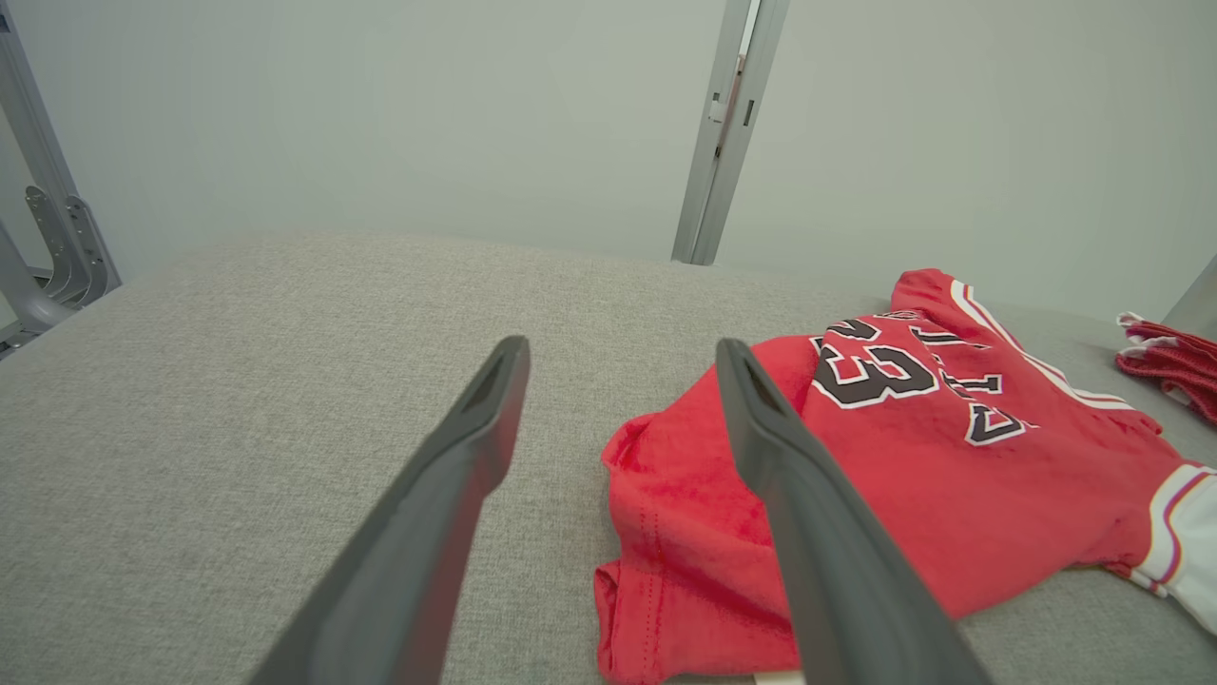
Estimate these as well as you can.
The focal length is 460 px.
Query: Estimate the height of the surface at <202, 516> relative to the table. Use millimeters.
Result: 0
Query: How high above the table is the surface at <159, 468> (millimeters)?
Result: 0
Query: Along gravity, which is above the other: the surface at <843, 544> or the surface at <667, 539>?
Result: surface at <843, 544>
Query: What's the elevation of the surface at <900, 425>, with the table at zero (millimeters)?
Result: 22
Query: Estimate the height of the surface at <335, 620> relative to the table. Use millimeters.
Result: 128
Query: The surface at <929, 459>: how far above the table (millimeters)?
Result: 15
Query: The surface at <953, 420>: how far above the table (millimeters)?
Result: 27
